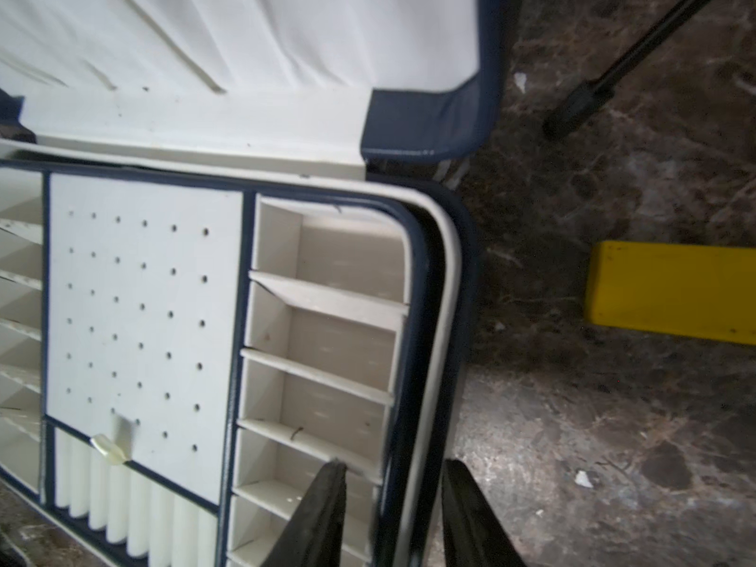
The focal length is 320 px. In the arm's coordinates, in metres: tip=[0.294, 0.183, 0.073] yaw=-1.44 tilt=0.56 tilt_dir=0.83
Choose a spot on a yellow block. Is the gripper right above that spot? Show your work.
Yellow block: at (744, 296)
Going straight down, the gripper lands at: (391, 472)
Error right in the picture ~ 0.101 m
Error up in the picture ~ 0.049 m
Picture right, in the arm's axes = (cos(yaw), sin(yaw)) = (cos(-1.44), sin(-1.44)) = (0.130, -0.991)
Picture up, in the arm's axes = (-sin(yaw), cos(yaw)) = (0.991, 0.130)
Move = error right * picture right + error up * picture up = 0.101 * (0.130, -0.991) + 0.049 * (0.991, 0.130) = (0.062, -0.094) m
Target = tip + move = (0.294, 0.183) + (0.062, -0.094) = (0.356, 0.089) m
Length of the move = sqrt(0.062**2 + (-0.094)**2) = 0.113 m
Lined up (within 0.02 m)? 0.113 >= 0.02, so no
